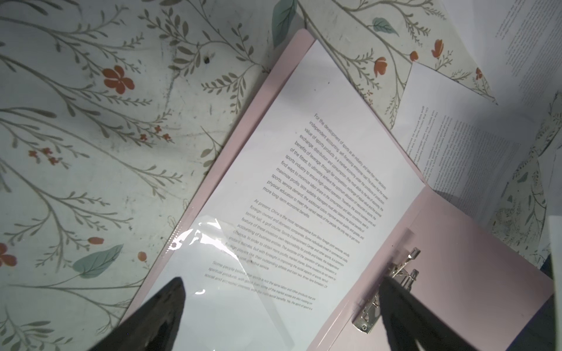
- Should a planner that only sees the right half of the picture be able to grasp the metal clip at (x=366, y=319)?
= yes
- Which direction of camera yaw, left or right, would bring the metal clip at (x=366, y=319) closer to the middle of the image?
= right
